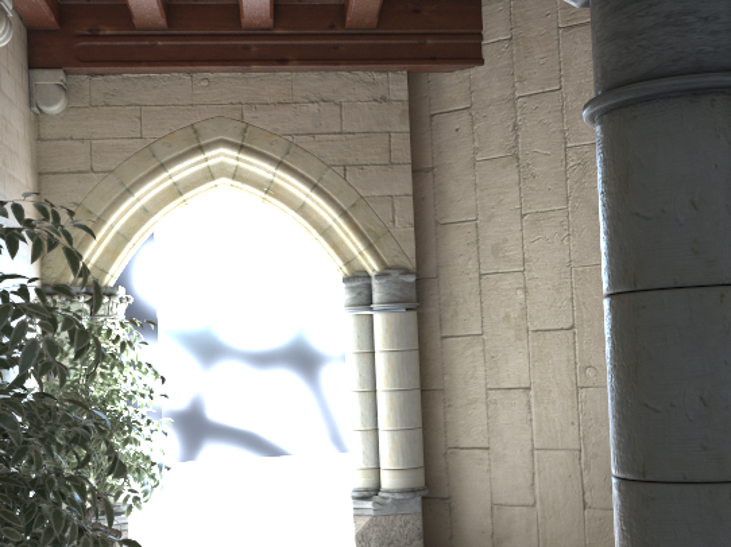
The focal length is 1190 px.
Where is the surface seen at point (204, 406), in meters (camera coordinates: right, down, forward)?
(-1.17, 0.97, 8.77)

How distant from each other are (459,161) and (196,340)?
8.82 ft

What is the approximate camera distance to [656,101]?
1.42 m

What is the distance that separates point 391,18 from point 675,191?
581 centimetres

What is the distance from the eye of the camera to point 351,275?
7.20 metres

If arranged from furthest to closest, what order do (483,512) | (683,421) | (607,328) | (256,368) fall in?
(256,368)
(483,512)
(607,328)
(683,421)

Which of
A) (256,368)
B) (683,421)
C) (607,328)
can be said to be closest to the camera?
(683,421)

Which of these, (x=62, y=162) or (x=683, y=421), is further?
(x=62, y=162)

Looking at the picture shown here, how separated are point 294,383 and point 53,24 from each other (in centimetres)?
319

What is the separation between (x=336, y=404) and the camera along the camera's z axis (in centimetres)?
884

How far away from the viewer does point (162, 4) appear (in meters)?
6.59

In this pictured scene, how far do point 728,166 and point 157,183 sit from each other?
19.4 ft

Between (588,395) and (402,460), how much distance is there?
1.18 metres

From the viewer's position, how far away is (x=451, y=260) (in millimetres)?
7176

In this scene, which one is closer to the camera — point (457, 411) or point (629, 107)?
point (629, 107)

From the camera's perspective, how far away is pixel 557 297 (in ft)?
21.9

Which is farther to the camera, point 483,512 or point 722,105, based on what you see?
point 483,512

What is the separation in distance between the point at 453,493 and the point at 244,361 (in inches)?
91.1

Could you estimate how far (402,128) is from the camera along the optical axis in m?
7.14

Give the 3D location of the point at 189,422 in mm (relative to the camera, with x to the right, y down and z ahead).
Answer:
(-1274, 1087, 8755)

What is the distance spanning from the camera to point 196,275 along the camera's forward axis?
884cm

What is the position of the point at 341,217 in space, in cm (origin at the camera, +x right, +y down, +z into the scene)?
(-13, -32, 706)

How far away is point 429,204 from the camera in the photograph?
7293mm
